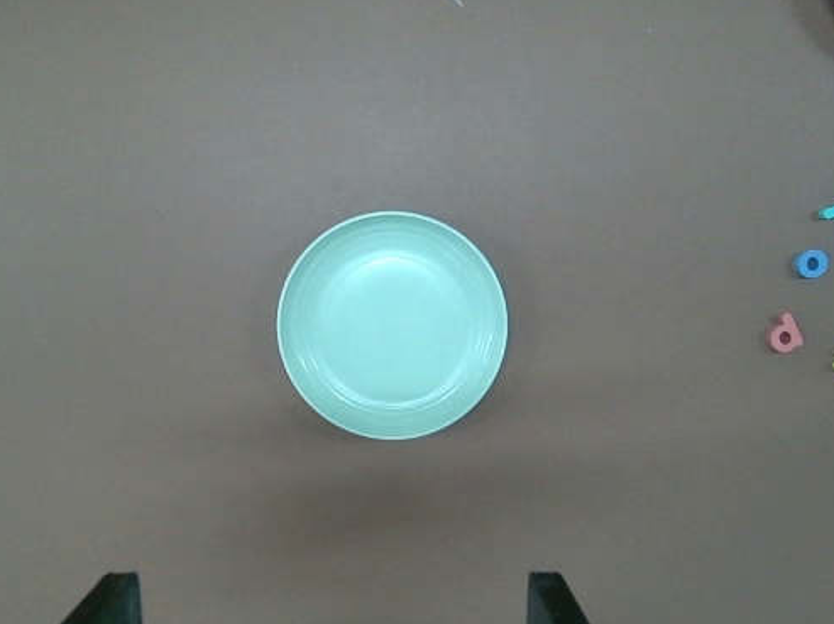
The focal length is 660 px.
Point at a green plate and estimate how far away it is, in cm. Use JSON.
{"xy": [393, 310], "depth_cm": 58.3}
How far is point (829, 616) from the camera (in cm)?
61.1
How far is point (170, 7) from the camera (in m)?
0.557
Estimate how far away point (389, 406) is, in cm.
58.7
